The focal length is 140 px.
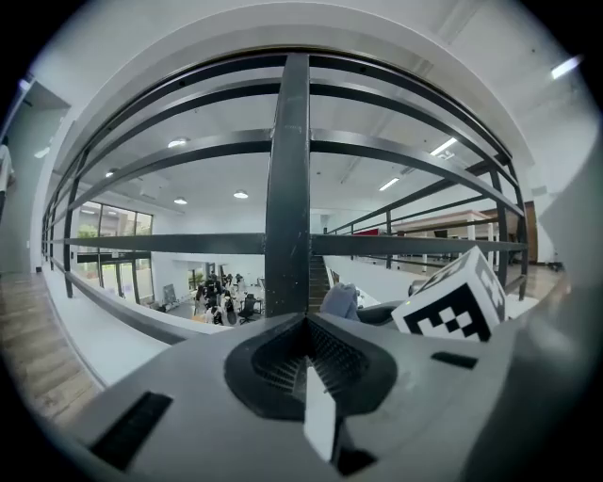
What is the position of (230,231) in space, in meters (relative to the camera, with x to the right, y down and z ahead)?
(-3.589, -0.550, 6.416)

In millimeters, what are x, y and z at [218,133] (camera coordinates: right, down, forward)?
(-2604, -3299, 3269)

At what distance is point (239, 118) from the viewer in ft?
9.737

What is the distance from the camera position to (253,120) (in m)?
3.180

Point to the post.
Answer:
(288, 189)

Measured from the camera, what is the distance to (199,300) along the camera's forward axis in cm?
449.3

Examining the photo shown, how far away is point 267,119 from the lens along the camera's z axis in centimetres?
325.1

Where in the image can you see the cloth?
(341, 298)

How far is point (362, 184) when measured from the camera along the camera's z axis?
6362 millimetres

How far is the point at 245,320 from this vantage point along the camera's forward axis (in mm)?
5151

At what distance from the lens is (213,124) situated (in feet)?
9.485

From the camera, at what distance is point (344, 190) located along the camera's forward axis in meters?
6.407
